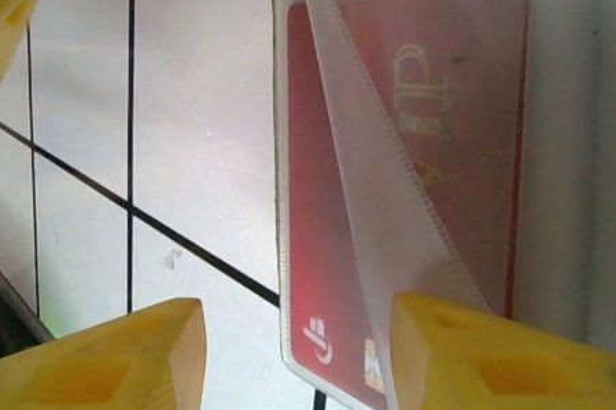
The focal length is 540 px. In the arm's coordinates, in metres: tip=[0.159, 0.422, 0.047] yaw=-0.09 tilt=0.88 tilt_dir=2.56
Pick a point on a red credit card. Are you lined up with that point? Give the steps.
Red credit card: pixel (443, 51)
Spot straight below the gripper: (379, 287)
Offset right in the picture ≈ 0.013 m
Offset up in the picture ≈ 0.046 m
Picture right, in the arm's axes = (cos(yaw), sin(yaw)) = (cos(-0.09), sin(-0.09)) = (0.996, -0.090)
Picture up, in the arm's axes = (-sin(yaw), cos(yaw)) = (0.090, 0.996)
Move = offset right · picture right + offset up · picture up = 0.013 · (0.996, -0.090) + 0.046 · (0.090, 0.996) = (0.017, 0.045) m
Target = tip + move = (0.159, 0.422) + (0.017, 0.045) = (0.176, 0.467) m
Length of the move = √(0.017² + 0.045²) = 0.048 m
Lined up (within 0.02 m)? 0.048 ≥ 0.02, so no
